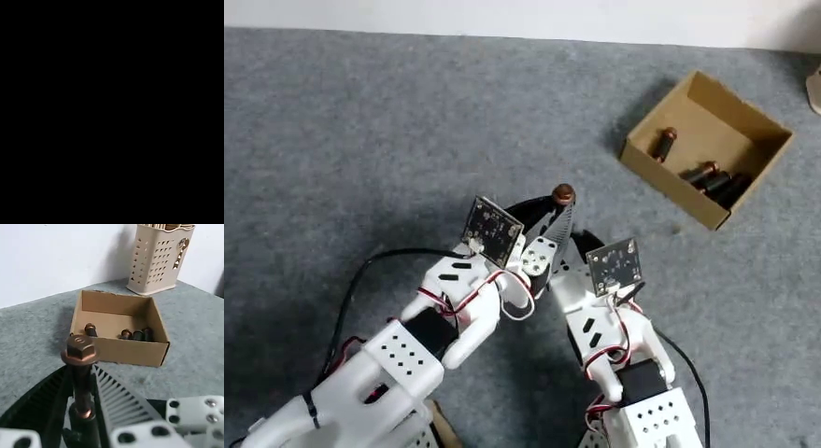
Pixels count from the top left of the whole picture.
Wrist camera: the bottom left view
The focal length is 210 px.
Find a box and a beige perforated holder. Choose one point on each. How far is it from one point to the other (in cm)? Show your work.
Box: at (117, 351), depth ≈ 32.9 cm
Beige perforated holder: at (157, 256), depth ≈ 47.2 cm
Offset across the image ≈ 22.8 cm
Depth offset = 47.2 - 32.9 = 14.3 cm
Straight-line distance = sqrt(offset across the image^2 + depth offset^2) = sqrt(22.8^2 + 14.3^2) = 26.9 cm
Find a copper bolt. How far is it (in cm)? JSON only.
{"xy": [79, 359], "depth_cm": 11.5}
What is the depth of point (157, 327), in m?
0.373
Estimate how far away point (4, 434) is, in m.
0.074
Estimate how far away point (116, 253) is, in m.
0.559
